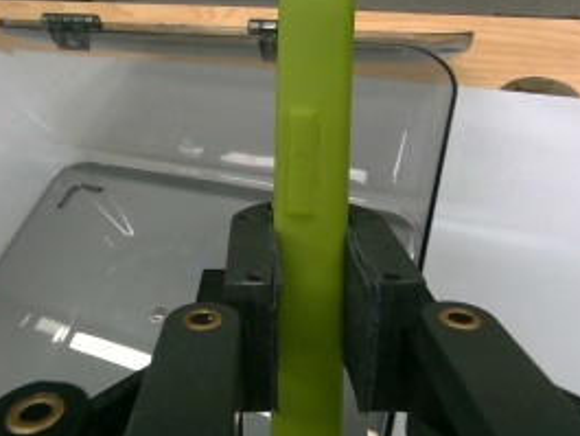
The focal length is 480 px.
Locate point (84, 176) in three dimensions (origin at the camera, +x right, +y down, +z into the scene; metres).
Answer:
(-0.128, -0.026, 0.288)

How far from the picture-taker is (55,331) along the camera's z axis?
0.759ft

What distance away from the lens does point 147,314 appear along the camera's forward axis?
0.229m

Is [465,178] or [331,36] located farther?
[465,178]

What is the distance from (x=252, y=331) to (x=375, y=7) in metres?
1.427

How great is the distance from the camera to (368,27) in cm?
35.4

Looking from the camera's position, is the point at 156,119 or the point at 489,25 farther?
the point at 489,25

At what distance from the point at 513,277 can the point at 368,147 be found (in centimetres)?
10.0

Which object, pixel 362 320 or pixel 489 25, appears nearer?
pixel 362 320

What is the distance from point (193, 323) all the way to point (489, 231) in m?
0.196

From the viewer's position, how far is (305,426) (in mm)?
86

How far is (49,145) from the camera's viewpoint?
28.0 centimetres

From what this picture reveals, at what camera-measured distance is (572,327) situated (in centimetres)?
20.0

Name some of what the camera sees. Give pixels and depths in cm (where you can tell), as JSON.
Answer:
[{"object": "clear grey plastic box", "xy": [20, 237]}, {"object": "lime-green phone case", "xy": [309, 158], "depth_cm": 7.9}]

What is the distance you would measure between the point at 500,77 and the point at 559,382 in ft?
0.643

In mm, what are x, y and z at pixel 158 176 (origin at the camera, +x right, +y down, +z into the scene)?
(-79, -25, 279)

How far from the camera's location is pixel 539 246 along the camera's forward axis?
0.221 meters

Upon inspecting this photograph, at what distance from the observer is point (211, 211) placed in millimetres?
259
